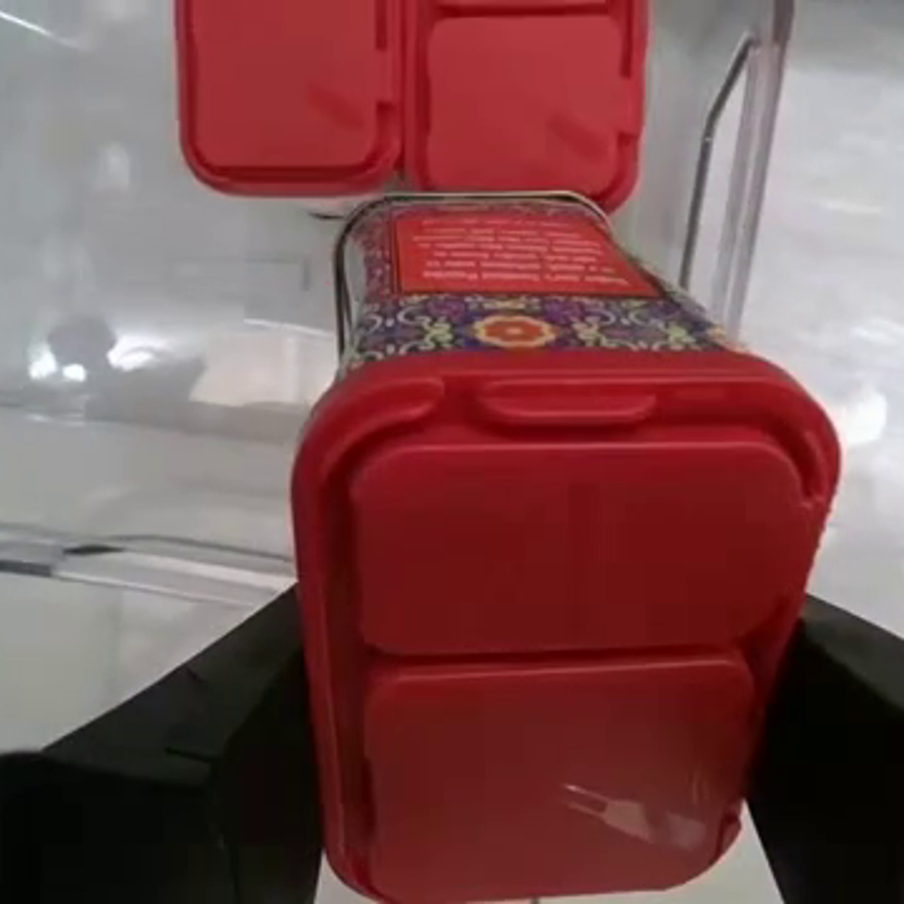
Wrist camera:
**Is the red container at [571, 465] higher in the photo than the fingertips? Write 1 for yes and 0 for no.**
1.

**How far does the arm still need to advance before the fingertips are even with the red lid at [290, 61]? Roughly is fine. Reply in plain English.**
In the pointing direction, the distance still to close between the jaws and the red lid at [290, 61] is 4 in.

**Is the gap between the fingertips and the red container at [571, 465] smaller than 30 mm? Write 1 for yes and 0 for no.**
0

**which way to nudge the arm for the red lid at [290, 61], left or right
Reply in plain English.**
To line up with the red lid at [290, 61], the gripper must shift left.

